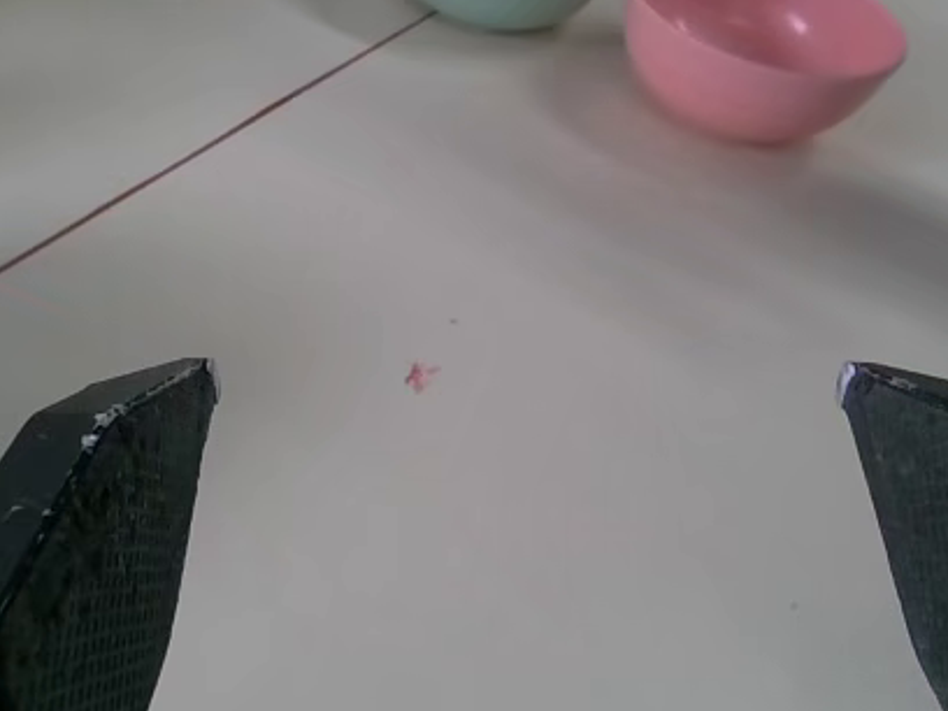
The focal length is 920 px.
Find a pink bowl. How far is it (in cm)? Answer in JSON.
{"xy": [763, 33], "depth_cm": 44.8}
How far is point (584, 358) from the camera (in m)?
0.301
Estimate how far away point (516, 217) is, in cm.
35.2
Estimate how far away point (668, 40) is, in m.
0.380
